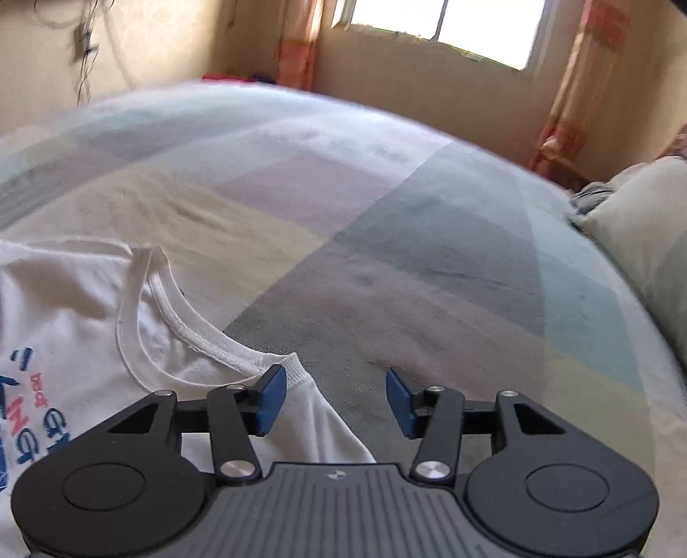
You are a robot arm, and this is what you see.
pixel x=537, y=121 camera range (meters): 1.61
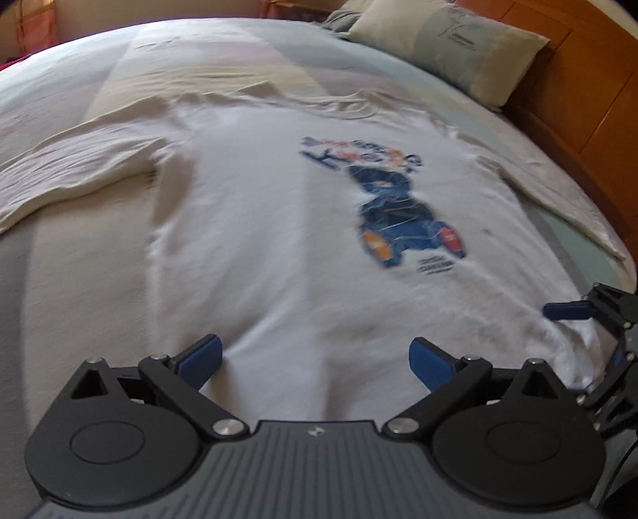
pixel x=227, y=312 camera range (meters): 0.16
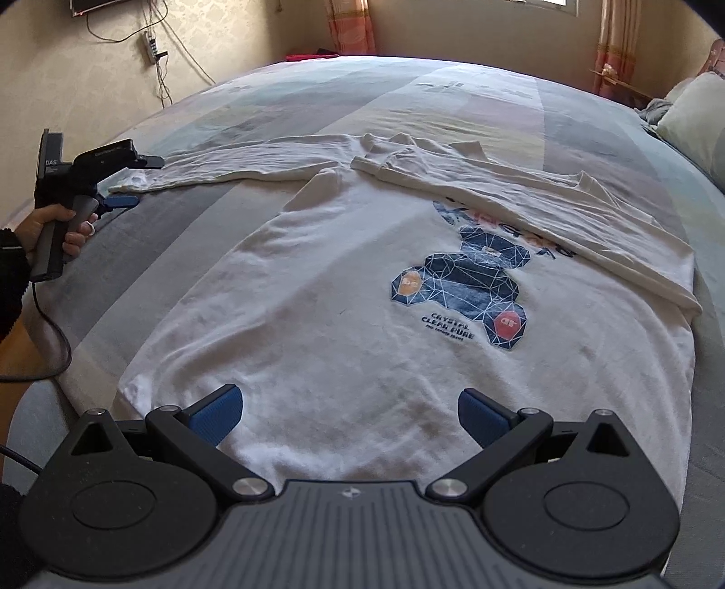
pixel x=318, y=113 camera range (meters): 0.57
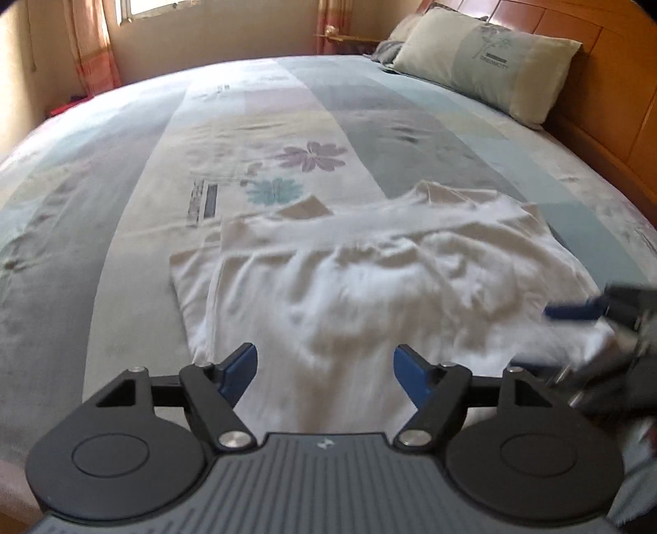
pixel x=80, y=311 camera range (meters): 0.24
